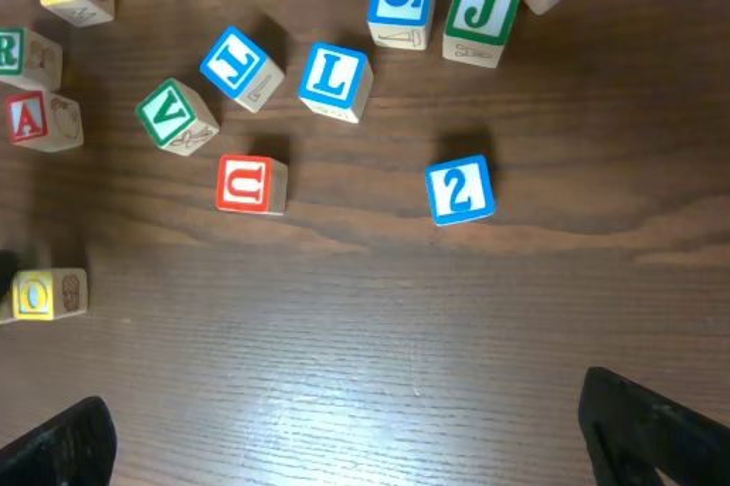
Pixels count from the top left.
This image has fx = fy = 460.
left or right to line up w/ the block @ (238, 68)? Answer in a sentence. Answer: To center on the block @ (238, 68), the arm must translate left.
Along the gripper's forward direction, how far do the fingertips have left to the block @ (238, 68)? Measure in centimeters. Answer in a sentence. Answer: The approach depth from the fingertips to the block @ (238, 68) is about 19.5 centimeters.
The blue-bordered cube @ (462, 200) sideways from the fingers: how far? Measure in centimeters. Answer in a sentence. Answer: The left/right gap between the gripper fingers and the blue-bordered cube @ (462, 200) measures 6.4 centimeters to the right.
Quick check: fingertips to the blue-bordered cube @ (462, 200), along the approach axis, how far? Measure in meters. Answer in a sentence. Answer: Only counting the approach direction, the blue-bordered cube @ (462, 200) is forward of the fingertip plane by 0.144 meters.
